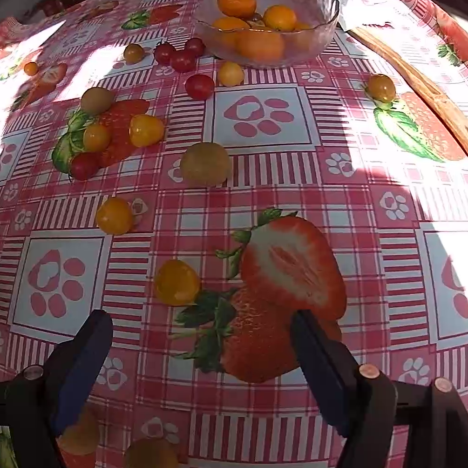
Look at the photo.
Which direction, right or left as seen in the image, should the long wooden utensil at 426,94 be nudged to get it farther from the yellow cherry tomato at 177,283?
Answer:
right
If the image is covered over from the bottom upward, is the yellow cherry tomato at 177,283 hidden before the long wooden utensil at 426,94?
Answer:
yes
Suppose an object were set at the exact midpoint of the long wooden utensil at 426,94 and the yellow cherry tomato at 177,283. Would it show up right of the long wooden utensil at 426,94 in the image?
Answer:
no
